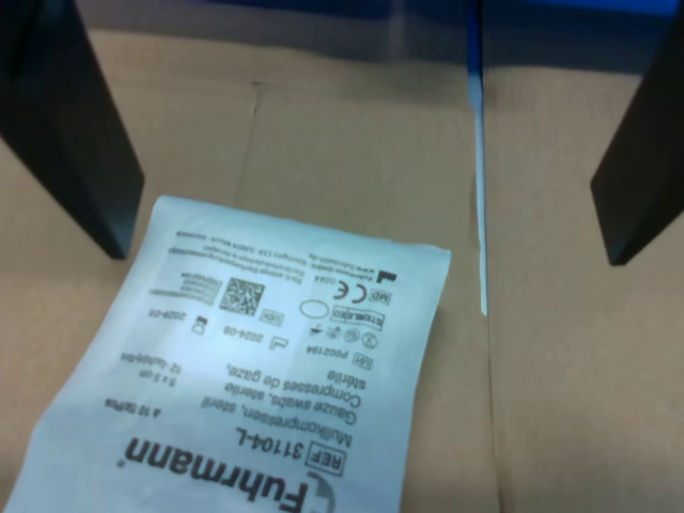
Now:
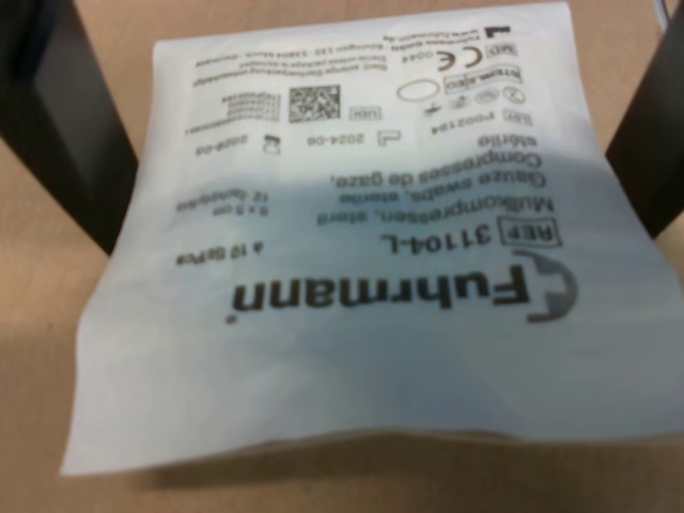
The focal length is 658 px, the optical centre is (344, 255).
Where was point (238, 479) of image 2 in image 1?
out of view
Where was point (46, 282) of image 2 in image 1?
[16, 376]
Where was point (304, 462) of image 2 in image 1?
out of view
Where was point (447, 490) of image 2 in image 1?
out of view
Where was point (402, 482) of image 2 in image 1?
out of view
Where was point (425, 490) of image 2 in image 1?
out of view
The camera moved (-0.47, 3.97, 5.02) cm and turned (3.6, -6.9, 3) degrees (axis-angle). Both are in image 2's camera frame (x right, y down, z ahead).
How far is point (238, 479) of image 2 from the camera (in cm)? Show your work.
Same point in image 1: out of view, so can't triangulate
Depth ≈ 9.8 cm
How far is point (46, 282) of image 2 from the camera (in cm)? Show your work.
Same point in image 1: (16, 376)
Lens distortion: small
With the camera's turn undone = (16, 376) rotated by (-3.6, 6.9, -3) degrees = (113, 427)
Parallax in y = 427 − 282 = 145 px
Pixels from centre = 427 − 255 = 172 px
Depth = (focal length × move down − pixels from centre × move ahead) ÷ parallax = (658 × 3.97 − 172 × 5.02) ÷ 145 = (2612.26 − 863.44) ÷ 145 = 1748.82 ÷ 145 = 12.1 cm
